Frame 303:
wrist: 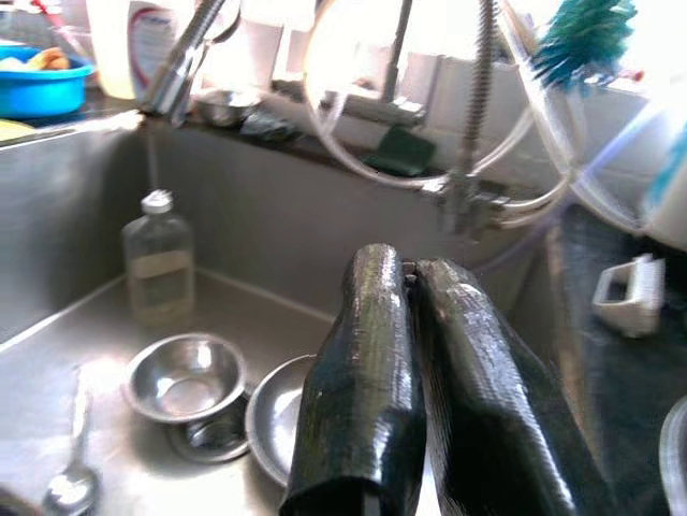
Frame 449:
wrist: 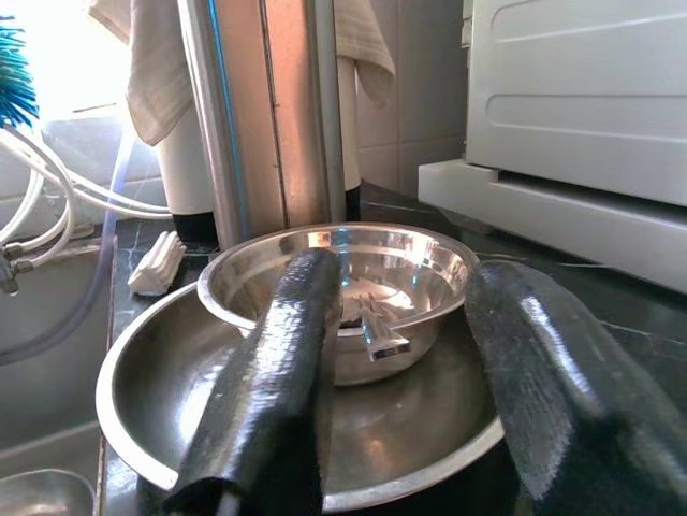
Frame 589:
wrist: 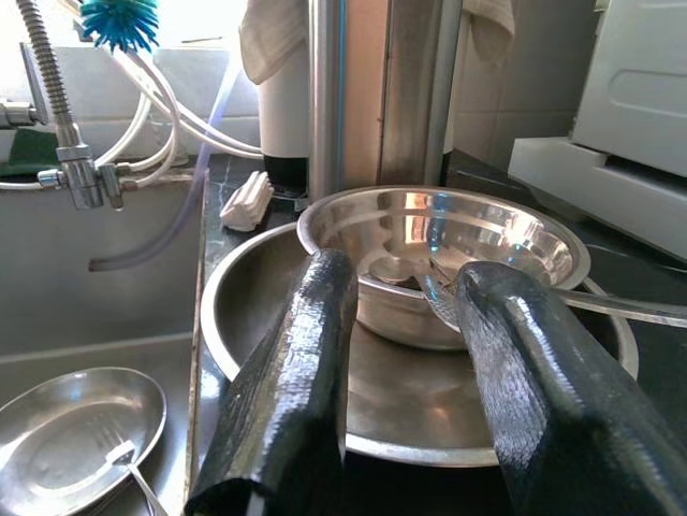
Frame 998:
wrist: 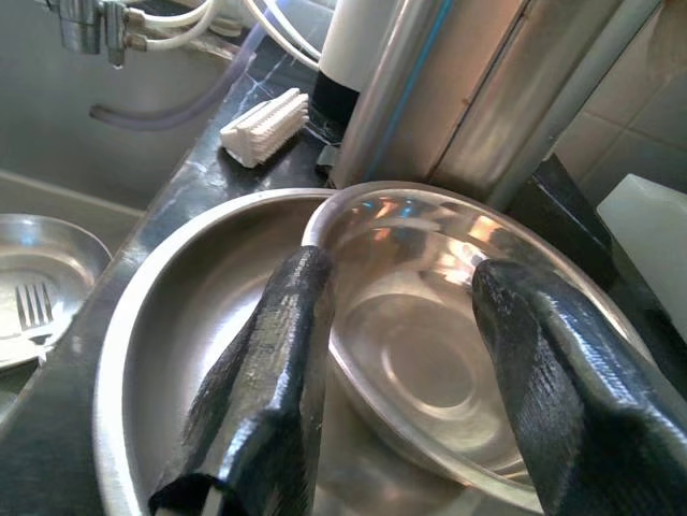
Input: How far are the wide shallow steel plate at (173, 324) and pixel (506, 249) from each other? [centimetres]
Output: 15.5
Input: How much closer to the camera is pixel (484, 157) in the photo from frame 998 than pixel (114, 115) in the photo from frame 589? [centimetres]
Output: 23.9
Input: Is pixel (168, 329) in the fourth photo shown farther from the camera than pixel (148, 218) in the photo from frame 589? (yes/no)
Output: No.
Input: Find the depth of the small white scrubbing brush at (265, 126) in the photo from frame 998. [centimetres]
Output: 26.1
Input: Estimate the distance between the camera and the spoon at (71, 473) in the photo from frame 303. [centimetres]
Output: 37.5
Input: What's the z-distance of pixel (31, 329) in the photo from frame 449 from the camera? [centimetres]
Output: 46.3
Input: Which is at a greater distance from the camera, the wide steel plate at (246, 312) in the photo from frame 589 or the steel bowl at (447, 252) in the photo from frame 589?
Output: steel bowl
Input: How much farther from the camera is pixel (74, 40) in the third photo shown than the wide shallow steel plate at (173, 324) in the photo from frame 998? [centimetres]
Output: 29.3
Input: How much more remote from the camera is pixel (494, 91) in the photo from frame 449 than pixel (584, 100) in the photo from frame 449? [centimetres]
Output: 8.7
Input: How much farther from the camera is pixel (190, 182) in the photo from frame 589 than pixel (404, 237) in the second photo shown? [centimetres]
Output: 21.0
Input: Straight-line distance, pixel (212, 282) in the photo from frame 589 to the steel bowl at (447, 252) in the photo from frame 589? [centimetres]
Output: 13.9
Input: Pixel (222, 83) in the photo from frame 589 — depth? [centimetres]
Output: 48.4
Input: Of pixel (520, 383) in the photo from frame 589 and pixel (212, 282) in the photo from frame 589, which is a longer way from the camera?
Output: pixel (212, 282) in the photo from frame 589
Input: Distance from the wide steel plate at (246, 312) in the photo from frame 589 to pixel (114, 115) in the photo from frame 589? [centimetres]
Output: 37.7
